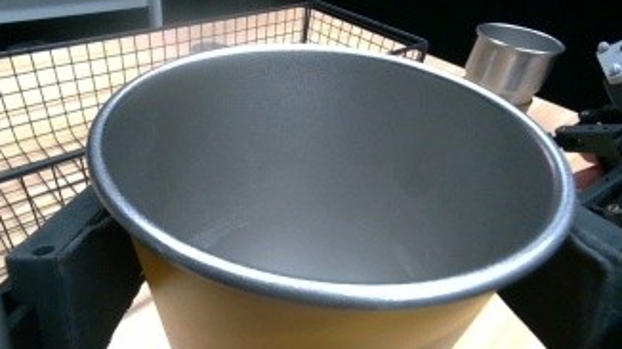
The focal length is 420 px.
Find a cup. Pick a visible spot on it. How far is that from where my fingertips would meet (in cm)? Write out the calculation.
Where the fingertips would meet: at (306, 197), depth ≈ 11.4 cm
Cup: at (514, 52), depth ≈ 35.9 cm
Forward = object depth - fingertip depth = 35.9 - 11.4 = 24.5 cm
Right of the fingertips ≈ 20.3 cm
Down from the fingertips ≈ -11.0 cm
Total distance = √(forward² + right² + down²) = √(24.5² + 20.3² + (-11.0)²) = 33.7 cm
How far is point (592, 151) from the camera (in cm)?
29.9
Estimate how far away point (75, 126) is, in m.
0.346
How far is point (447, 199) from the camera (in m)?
0.094
